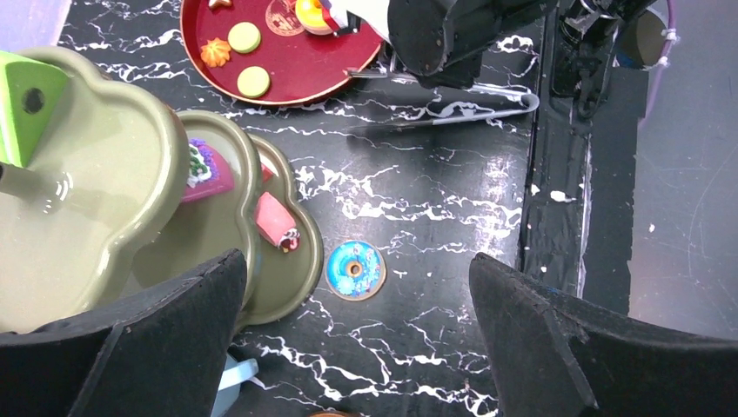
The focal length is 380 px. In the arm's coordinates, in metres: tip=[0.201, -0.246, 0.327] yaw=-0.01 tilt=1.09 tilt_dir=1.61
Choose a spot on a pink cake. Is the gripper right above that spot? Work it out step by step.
Pink cake: pixel (211, 175)
Going straight down, the gripper lands at: (379, 280)
Error right in the picture ≈ -0.142 m
Error up in the picture ≈ 0.084 m
Picture right, in the arm's axes = (cos(yaw), sin(yaw)) = (cos(-0.01), sin(-0.01)) = (1.000, -0.010)
Picture up, in the arm's axes = (-sin(yaw), cos(yaw)) = (0.010, 1.000)
Move = error right × picture right + error up × picture up = -0.142 × (1.000, -0.010) + 0.084 × (0.010, 1.000) = (-0.141, 0.085) m
Target = tip + move = (0.201, -0.246) + (-0.141, 0.085) = (0.060, -0.161) m
Length of the move = √((-0.141)² + 0.085²) = 0.165 m
Lined up (within 0.02 m)? 0.165 ≥ 0.02, so no
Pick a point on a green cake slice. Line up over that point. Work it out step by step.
Green cake slice: pixel (31, 80)
Going straight down, the gripper lands at: (379, 280)
Error right in the picture ≈ -0.213 m
Error up in the picture ≈ 0.116 m
Picture right, in the arm's axes = (cos(yaw), sin(yaw)) = (cos(-0.01), sin(-0.01)) = (1.000, -0.010)
Picture up, in the arm's axes = (-sin(yaw), cos(yaw)) = (0.010, 1.000)
Move = error right × picture right + error up × picture up = -0.213 × (1.000, -0.010) + 0.116 × (0.010, 1.000) = (-0.212, 0.118) m
Target = tip + move = (0.201, -0.246) + (-0.212, 0.118) = (-0.011, -0.128) m
Length of the move = √((-0.212)² + 0.118²) = 0.243 m
Lined up to begin with (within 0.02 m)? 0.243 ≥ 0.02, so no
